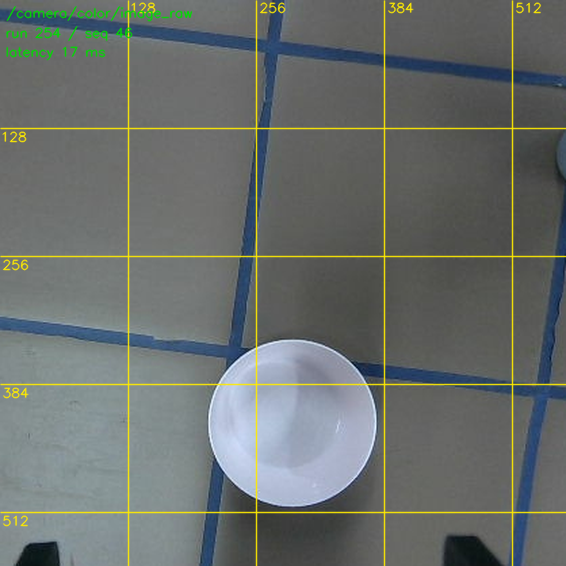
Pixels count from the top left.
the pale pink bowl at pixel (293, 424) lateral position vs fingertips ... 6.1 centimeters to the right
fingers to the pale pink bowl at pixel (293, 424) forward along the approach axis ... 32.3 centimeters
